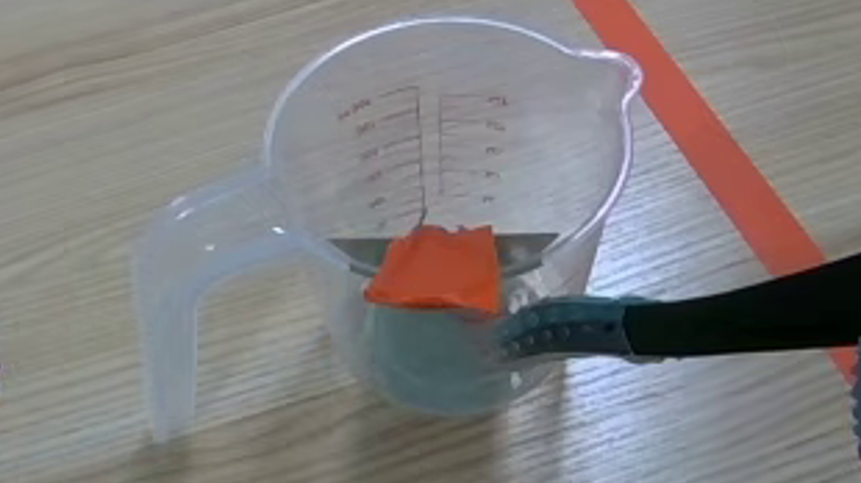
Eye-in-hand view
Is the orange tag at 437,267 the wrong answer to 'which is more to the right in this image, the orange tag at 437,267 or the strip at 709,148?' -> yes
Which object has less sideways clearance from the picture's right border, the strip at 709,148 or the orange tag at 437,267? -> the strip
